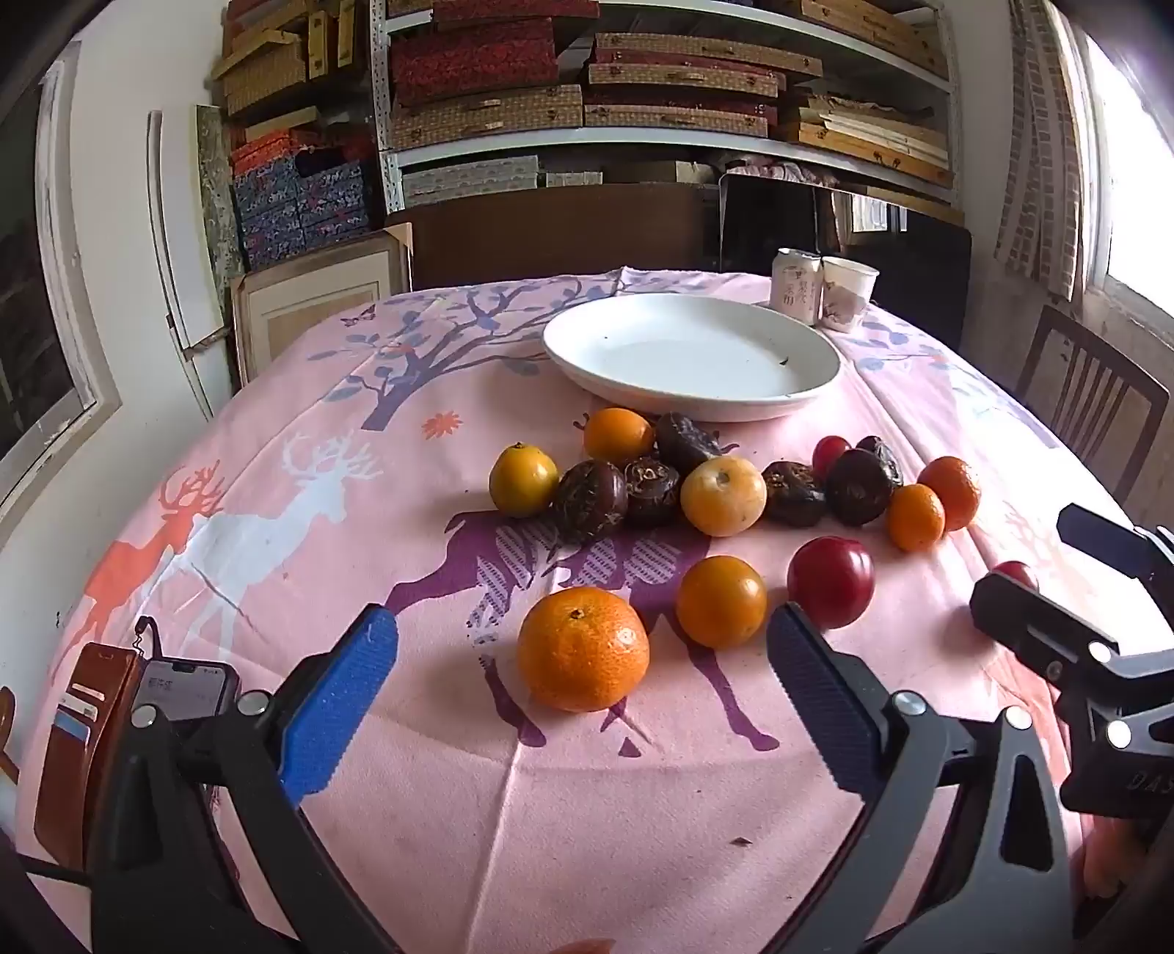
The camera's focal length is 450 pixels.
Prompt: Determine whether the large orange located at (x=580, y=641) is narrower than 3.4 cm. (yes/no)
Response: No

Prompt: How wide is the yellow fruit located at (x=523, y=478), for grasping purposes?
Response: 3.3 cm or so.

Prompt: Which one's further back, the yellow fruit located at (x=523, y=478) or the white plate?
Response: It would be the white plate.

